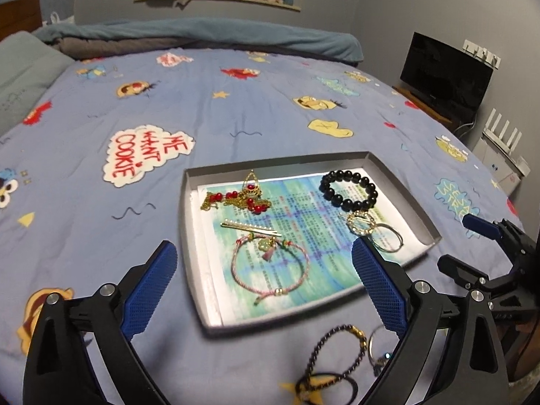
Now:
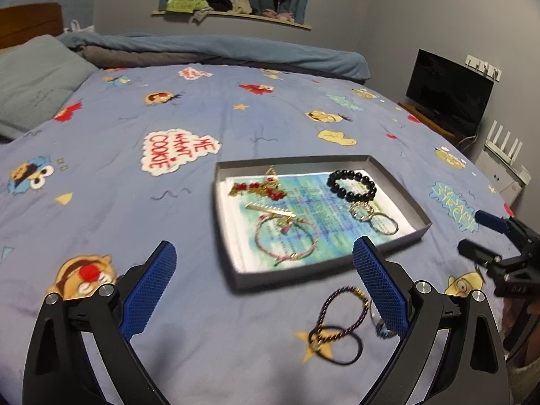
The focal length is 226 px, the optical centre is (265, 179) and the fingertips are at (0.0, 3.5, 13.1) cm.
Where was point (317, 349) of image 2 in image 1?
[307, 399]
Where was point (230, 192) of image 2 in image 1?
[203, 205]
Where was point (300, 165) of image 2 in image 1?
[287, 167]
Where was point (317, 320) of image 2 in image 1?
[306, 367]
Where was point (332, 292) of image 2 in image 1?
[324, 333]
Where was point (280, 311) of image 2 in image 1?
[263, 359]
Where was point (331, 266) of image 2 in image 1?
[324, 305]
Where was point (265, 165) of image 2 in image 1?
[244, 169]
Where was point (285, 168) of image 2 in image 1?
[269, 172]
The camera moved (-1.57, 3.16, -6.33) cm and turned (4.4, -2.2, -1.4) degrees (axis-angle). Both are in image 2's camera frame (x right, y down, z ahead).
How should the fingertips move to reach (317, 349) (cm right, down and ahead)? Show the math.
Match in image 1: (307, 399)
Lens distortion: too large to triangulate
Estimated depth ≈ 16.7 cm
Right of the camera ≈ 5.0 cm
Down from the camera ≈ 16.3 cm
Offset = (right, down, depth) - fingertips = (5.0, 16.3, 16.7) - (0.0, 3.5, 13.1) = (5.0, 12.8, 3.6) cm
Between the fingers? no
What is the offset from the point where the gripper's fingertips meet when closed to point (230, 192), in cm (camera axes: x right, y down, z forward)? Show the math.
Match in image 1: (203, 205)
Lens distortion: small
Without the rotation = (203, 205) rotated by (-4.4, 2.2, 1.4) degrees = (211, 221)
Parallax in y = 221 - 192 = 29 px
Pixels from centre = 221 - 179 = 42 px
Depth = (focal length × move down - pixels from centre × move ahead) / parallax = (226 × 3.16 - 42 × (-6.33)) / 29 = (714.16 - (-265.86)) / 29 = 980.02 / 29 = 33.8 cm
Right of the camera = (x - centre x) × depth / focal length = (230 - 265) × 33.8 / 226 = -5.2 cm
Down from the camera = (y - centre y) × depth / focal length = (192 - 179) × 33.8 / 226 = 1.9 cm
Offset = (right, down, depth) - fingertips = (-5.2, 1.9, 33.8) - (0.0, 3.5, 13.1) = (-5.2, -1.6, 20.7) cm
Between the fingers? no
